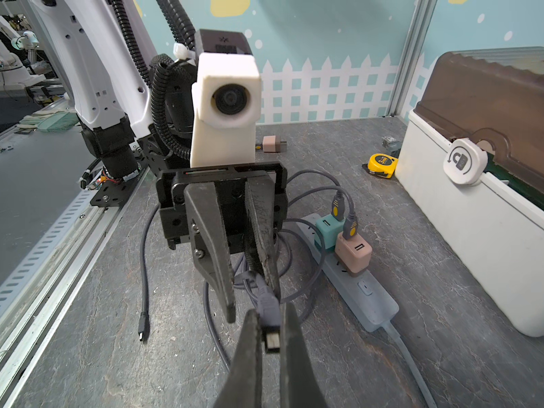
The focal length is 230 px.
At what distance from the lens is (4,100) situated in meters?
1.052

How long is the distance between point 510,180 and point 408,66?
1.861 ft

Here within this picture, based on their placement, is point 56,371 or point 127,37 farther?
point 56,371

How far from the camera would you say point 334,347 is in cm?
27.7

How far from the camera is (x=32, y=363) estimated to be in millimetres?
269

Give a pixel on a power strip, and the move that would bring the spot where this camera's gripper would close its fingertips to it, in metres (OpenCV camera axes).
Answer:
[360,293], offset (0.113, 0.057, 0.198)

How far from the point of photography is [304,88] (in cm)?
72.6

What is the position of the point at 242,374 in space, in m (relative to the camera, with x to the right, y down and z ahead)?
(-0.008, 0.043, 0.064)

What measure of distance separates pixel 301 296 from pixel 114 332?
248mm

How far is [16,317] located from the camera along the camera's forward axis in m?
0.305

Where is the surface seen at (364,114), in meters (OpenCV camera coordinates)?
(0.319, -0.292, 0.795)

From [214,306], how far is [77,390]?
0.533 ft

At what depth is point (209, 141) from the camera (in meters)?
0.168

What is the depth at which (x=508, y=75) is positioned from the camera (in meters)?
0.266

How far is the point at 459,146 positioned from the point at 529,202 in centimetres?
9.1

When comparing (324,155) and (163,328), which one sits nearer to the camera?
(163,328)

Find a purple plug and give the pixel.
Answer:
[266, 307]

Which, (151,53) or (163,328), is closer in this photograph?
(151,53)

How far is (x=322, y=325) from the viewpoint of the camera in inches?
11.61
